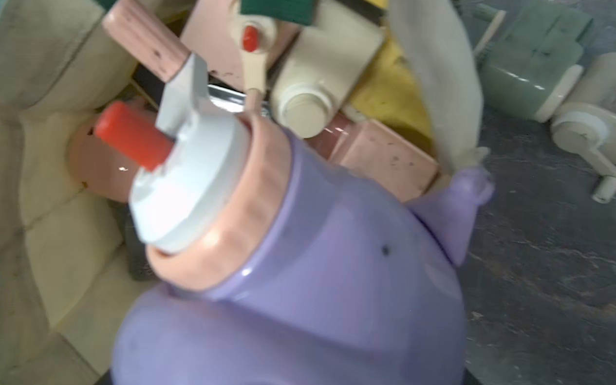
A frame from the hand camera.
Which is closest to the camera between the surface at (327, 235) and the surface at (10, 319)? The surface at (327, 235)
how far is it the surface at (29, 69) to the surface at (10, 319)
No need to be exact. 12 centimeters
Report the depth value at the surface at (347, 81). No need to be exact. 17 centimeters
